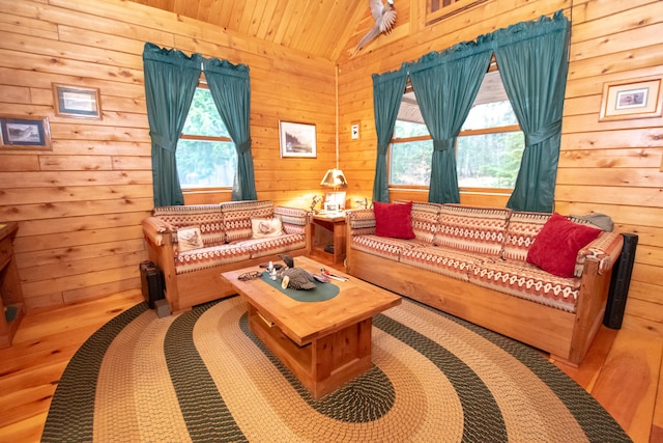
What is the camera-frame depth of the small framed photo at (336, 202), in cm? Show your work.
Opposite edges: (324, 201), (345, 201)
True size across the line of sight ~ 28.4 cm
Apparent size = 345 - 324 = 21 px
Focal length ~ 310 px
Depth = focal length * true size / apparent size = 310 * 28.4 / 21 = 419.2 cm
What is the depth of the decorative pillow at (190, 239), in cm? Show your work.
Opposite edges: (177, 239), (203, 239)
True size across the line of sight ~ 24.1 cm
Apparent size = 203 - 177 = 26 px
Depth = focal length * true size / apparent size = 310 * 24.1 / 26 = 287.3 cm
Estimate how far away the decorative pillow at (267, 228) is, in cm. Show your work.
Opposite edges: (251, 228), (282, 226)
True size across the line of sight ~ 34.5 cm
Apparent size = sqrt((282 - 251)**2 + (228 - 226)**2) = 31 px
Depth = focal length * true size / apparent size = 310 * 34.5 / 31 = 345.0 cm
